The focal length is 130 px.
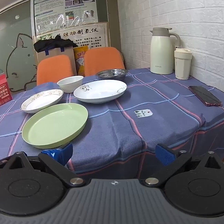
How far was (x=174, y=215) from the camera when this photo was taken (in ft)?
0.104

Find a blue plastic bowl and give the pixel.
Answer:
(44, 86)

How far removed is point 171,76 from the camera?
0.581 meters

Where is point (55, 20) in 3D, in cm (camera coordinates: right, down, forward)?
(-68.2, -107.7, 111.9)

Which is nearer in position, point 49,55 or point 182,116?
point 182,116

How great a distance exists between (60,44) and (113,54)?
22.81 inches

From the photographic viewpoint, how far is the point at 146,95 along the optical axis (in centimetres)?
40.2

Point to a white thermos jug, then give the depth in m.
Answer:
(163,51), 0.557 m

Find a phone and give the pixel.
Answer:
(205, 95)

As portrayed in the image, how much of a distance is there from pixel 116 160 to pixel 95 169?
0.043 metres

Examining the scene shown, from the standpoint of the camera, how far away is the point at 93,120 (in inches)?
12.03

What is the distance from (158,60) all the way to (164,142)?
0.500 metres

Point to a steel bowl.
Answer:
(112, 73)

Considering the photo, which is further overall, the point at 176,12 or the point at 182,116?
the point at 176,12

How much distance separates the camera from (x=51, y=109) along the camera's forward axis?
354mm

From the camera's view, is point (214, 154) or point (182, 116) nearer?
point (214, 154)

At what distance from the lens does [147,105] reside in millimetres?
343

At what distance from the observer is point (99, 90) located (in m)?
0.470

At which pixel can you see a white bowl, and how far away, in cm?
(70,84), 45.6 cm

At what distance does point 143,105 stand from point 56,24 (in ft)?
4.922

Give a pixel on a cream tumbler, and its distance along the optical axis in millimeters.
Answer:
(183, 63), 482 millimeters

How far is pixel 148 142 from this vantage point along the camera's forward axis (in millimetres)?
226

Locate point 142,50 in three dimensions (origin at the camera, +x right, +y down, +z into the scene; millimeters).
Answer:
(252, -514, 969)
